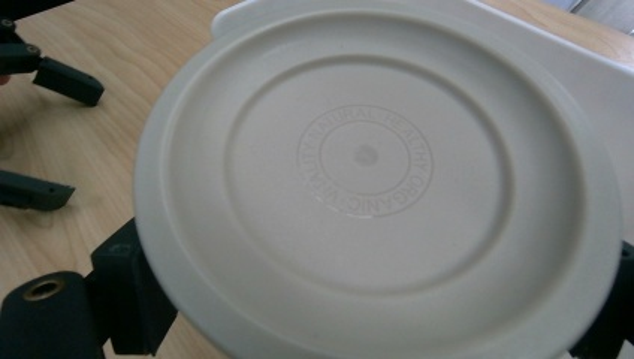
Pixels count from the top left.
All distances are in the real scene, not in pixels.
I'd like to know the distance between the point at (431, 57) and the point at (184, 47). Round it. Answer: 28 cm.
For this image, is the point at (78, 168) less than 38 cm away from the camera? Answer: Yes.
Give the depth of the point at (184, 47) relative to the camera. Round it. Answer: 31 cm.
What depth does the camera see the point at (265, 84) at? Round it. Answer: 9 cm.
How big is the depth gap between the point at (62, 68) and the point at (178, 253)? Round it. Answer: 18 cm.
